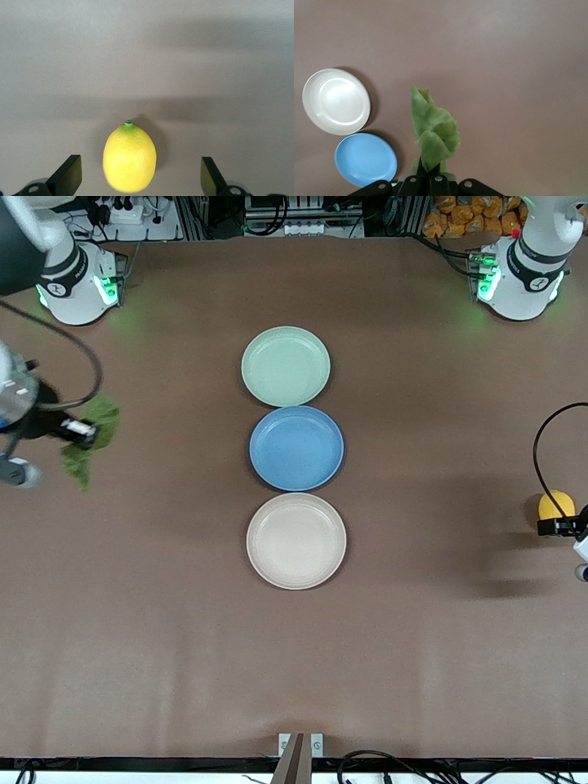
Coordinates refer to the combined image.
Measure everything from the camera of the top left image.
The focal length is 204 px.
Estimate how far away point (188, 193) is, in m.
0.247
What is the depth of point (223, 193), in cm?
10.5
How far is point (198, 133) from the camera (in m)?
0.223
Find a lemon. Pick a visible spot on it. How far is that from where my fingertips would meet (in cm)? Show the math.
Where the fingertips would meet: pixel (141, 166), depth ≈ 16.4 cm
Lemon: pixel (129, 158), depth ≈ 19.0 cm
Forward = object depth - fingertip depth = 19.0 - 16.4 = 2.6 cm
Right of the fingertips ≈ -1.3 cm
Down from the fingertips ≈ 0.2 cm
Distance = √(forward² + right² + down²) = √(2.6² + (-1.3)² + 0.2²) = 2.9 cm
